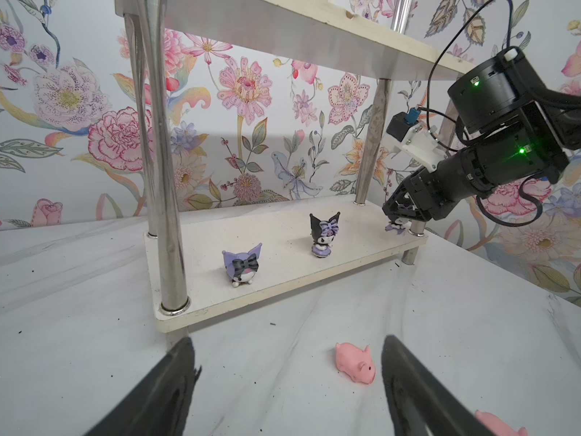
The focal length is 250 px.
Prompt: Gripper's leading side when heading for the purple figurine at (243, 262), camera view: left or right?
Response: left

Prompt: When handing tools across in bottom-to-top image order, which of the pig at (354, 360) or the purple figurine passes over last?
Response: the purple figurine

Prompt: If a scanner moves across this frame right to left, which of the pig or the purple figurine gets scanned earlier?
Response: the pig

